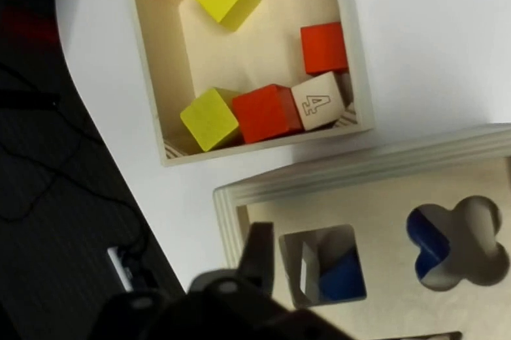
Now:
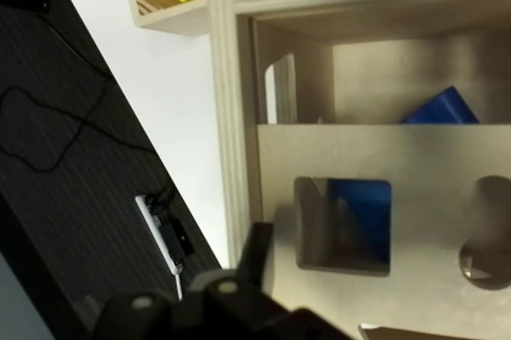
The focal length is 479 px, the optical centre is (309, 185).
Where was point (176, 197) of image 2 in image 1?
[148, 249]
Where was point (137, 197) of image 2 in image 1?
[109, 248]
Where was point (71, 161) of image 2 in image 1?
[42, 211]
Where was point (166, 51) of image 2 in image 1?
[178, 168]
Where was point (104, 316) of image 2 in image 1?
on the gripper
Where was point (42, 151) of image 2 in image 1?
[11, 201]
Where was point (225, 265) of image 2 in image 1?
out of view
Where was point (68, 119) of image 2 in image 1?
[41, 170]
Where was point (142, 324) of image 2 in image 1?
on the gripper
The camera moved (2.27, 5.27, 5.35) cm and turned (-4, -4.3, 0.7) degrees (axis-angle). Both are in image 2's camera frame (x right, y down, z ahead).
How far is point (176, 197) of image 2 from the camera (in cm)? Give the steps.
Same point in image 1: (148, 249)
Lens distortion: small
Corrected for the turn = (148, 249) rotated by (4, 4.3, -0.7) degrees = (189, 216)
Shift in y = 216 − 197 = 19 px
Pixels from centre = 216 − 185 = 31 px
Depth = (focal length × move down − pixels from centre × move ahead) / shift = (479 × 5.27 − 31 × 5.35) / 19 = (2524.33 − 165.85) / 19 = 2358.48 / 19 = 124.1 cm
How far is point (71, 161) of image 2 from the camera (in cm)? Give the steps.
Same point in image 1: (42, 211)
Lens distortion: small
Corrected for the turn = (42, 211) rotated by (4, 4.3, -0.7) degrees = (88, 180)
Shift in y = 180 − 161 = 19 px
Pixels from centre = 180 − 185 = -5 px
Depth = (focal length × move down − pixels from centre × move ahead) / shift = (479 × 5.27 − (-5) × 5.35) / 19 = (2524.33 − (-26.75)) / 19 = 2551.08 / 19 = 134.3 cm
